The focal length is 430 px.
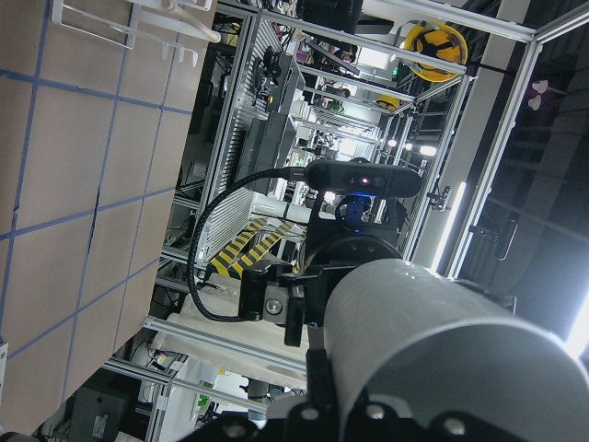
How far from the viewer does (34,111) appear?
2.107 ft

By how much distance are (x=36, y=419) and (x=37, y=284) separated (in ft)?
1.149

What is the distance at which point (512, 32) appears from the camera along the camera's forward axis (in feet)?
3.929

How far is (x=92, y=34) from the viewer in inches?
28.22

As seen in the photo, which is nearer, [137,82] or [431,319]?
[431,319]

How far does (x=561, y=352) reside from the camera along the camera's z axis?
128 millimetres

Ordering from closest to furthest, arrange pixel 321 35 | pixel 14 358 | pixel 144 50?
pixel 14 358 → pixel 144 50 → pixel 321 35

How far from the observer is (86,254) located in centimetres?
92.5

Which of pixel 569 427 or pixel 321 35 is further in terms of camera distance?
pixel 321 35

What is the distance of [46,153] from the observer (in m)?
0.697

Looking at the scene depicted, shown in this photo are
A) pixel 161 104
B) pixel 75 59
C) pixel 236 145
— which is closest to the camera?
pixel 75 59

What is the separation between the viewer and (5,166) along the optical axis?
0.617 metres

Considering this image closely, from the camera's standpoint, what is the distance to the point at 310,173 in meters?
0.313

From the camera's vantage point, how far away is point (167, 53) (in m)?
1.030

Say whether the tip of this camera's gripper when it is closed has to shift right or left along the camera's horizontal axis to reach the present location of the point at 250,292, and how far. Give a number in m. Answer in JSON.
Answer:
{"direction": "left", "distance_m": 0.037}

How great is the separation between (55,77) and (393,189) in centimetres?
60.2

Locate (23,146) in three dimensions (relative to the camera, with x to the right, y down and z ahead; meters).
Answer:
(-0.411, -0.114, 0.640)

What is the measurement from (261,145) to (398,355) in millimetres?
1958

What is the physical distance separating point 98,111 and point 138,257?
20.70 inches

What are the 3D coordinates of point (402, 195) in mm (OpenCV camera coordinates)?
(80, -21, 324)

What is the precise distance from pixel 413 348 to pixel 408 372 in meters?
0.010

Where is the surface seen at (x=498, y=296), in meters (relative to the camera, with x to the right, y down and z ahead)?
(0.107, 0.039, 0.227)

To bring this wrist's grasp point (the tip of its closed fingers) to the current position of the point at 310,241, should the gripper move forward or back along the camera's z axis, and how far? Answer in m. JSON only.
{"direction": "forward", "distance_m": 0.167}

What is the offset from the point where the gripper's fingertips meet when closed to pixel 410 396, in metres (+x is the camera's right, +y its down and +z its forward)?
(0.034, 0.014, 0.015)

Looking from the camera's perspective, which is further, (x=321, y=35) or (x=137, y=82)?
(x=321, y=35)

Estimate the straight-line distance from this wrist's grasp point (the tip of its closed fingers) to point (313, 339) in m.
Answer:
0.095

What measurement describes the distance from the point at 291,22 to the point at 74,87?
1.297m
